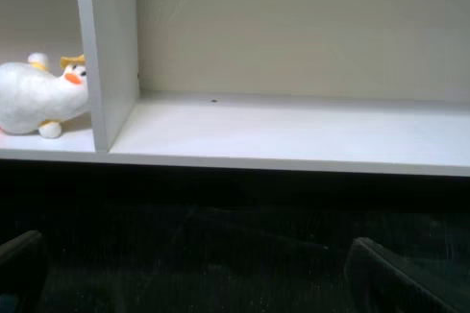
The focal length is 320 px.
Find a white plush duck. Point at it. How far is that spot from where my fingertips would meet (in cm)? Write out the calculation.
Where the fingertips would meet: pixel (198, 239), depth ≈ 9.9 cm
White plush duck: pixel (36, 100), depth ≈ 32.2 cm
Forward = object depth - fingertip depth = 32.2 - 9.9 = 22.3 cm
Right of the fingertips ≈ -16.6 cm
Down from the fingertips ≈ -7.5 cm
Total distance = √(forward² + right² + down²) = √(22.3² + (-16.6)² + (-7.5)²) = 28.8 cm
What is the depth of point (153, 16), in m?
0.44
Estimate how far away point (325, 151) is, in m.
0.33
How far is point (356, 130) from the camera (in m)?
0.38
